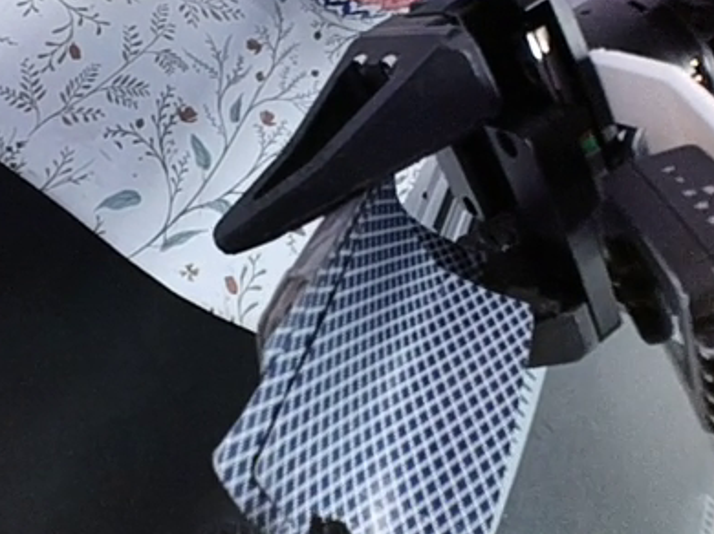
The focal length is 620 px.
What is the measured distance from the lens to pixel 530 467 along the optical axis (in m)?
0.448

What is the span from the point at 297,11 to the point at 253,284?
218 mm

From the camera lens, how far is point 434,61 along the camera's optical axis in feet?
0.423

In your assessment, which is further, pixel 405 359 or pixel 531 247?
pixel 531 247

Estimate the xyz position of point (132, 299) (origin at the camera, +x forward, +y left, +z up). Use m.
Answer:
(0.309, 0.116, -0.018)

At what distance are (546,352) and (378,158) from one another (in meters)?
0.075

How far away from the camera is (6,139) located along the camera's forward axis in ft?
0.959

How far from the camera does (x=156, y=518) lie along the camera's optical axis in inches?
11.09

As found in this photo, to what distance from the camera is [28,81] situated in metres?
0.307

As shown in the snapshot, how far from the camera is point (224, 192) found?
1.194ft

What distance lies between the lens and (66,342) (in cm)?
28.4

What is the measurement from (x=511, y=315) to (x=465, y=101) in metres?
0.058

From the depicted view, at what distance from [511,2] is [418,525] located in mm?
116

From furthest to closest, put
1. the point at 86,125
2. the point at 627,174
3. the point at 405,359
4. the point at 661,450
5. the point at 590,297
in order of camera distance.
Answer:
the point at 661,450, the point at 86,125, the point at 590,297, the point at 405,359, the point at 627,174

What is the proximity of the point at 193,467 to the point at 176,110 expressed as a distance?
20.8 cm

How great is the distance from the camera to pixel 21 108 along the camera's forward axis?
30.1cm

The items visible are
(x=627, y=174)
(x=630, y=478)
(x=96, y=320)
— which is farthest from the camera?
(x=630, y=478)

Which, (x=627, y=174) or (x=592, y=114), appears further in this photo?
(x=592, y=114)

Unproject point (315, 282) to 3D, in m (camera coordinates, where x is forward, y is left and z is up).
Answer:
(0.121, 0.008, -0.003)

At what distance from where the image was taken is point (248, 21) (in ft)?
1.346

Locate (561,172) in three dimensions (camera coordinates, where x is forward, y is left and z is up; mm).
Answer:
(148, -51, 23)

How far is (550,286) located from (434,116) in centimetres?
6.4

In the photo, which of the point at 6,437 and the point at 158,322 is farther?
the point at 158,322
